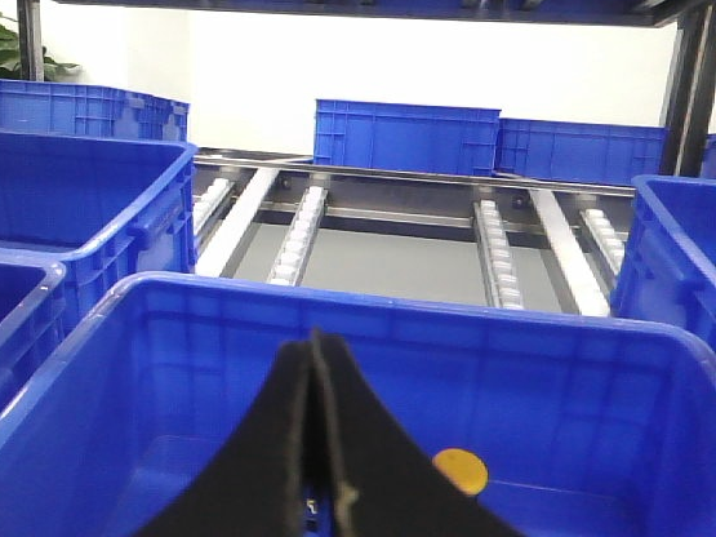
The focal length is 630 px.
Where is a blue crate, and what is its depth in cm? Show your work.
Position in the image: (408, 137)
Edge pixels: (315, 132), (495, 143)
Apparent span = sqrt((495 - 315)**2 + (143 - 132)**2) = 180 px
Physical span ~ 40.0 cm
Depth = focal length * physical span / apparent span = 630 * 40.0 / 180 = 140.0 cm
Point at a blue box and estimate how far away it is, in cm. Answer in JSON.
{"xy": [588, 415], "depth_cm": 47.5}
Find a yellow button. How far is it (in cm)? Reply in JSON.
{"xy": [462, 466], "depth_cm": 43.3}
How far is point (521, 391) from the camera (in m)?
0.48
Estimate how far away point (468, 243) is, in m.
1.08
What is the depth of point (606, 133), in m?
1.62
